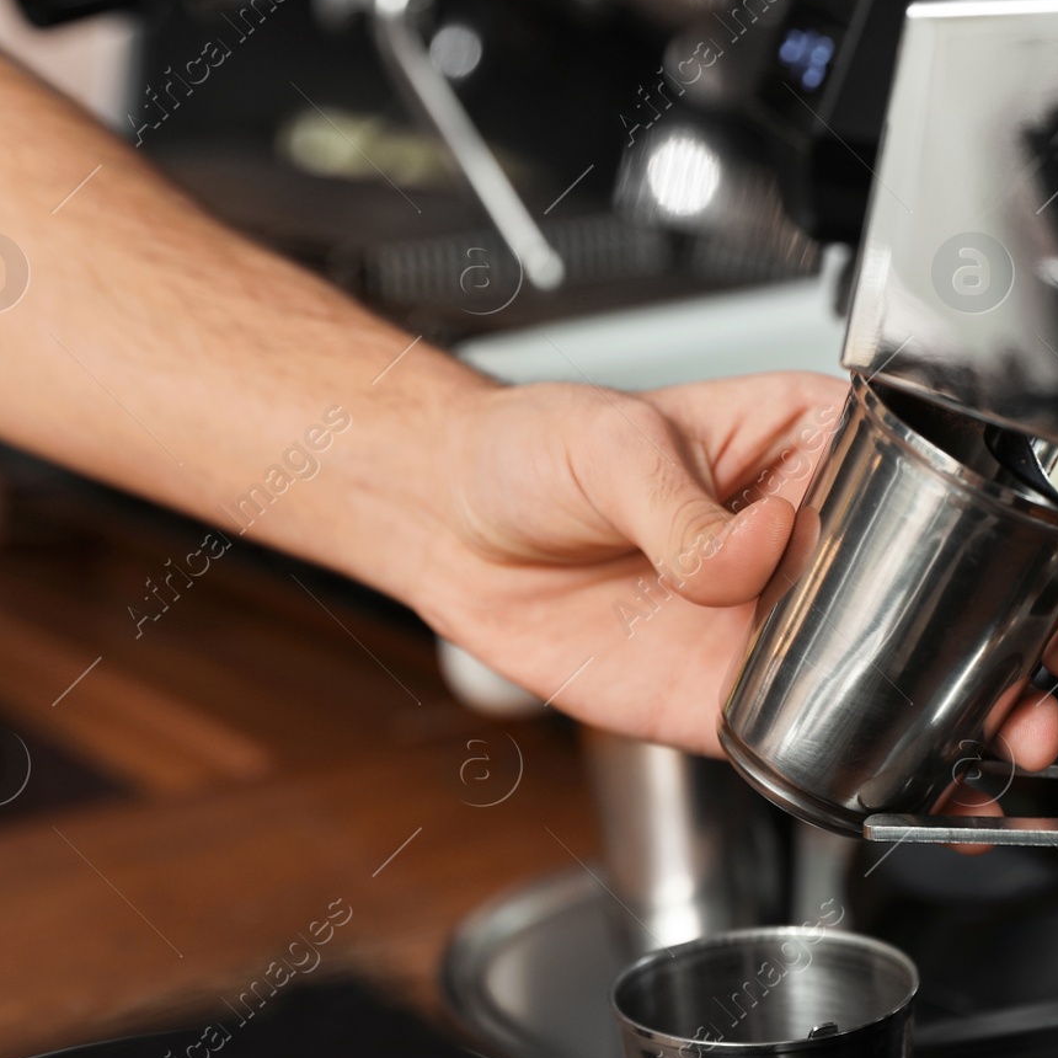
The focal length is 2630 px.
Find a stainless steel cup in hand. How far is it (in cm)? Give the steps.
Pixel: (901, 615)
Opposite edges: (802, 817), (983, 427)
Size in pixels = √((983 - 802)² + (817 - 427)²) = 430 px
Real size ≈ 9.0 cm
Distance = focal length · real size / size in pixels = 2630 · 9.0 / 430 = 55.0 cm
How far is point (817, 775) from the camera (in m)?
0.560
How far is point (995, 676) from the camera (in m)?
0.555
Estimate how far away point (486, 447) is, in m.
0.686
